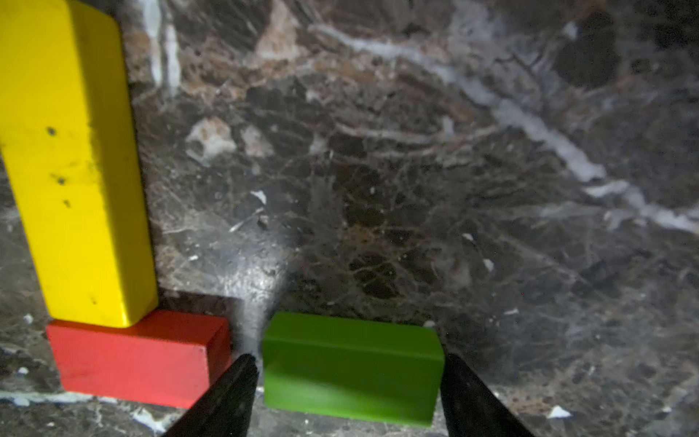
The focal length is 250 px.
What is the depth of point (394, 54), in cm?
6.9
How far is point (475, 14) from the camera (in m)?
0.07
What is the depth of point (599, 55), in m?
0.07
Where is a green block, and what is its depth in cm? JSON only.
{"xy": [351, 362], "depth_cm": 8.0}
